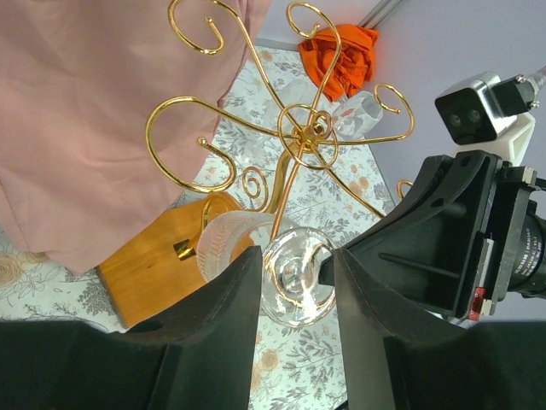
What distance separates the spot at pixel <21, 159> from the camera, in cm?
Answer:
Approximately 39.4 centimetres.
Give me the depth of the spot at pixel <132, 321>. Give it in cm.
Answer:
I'd say 45.0 centimetres.
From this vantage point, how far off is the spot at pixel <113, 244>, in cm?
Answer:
About 45.7 centimetres from the camera.
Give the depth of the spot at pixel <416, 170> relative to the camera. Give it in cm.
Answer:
I'd estimate 86.8 centimetres.
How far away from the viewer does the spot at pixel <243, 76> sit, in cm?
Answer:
About 73.8 centimetres from the camera.
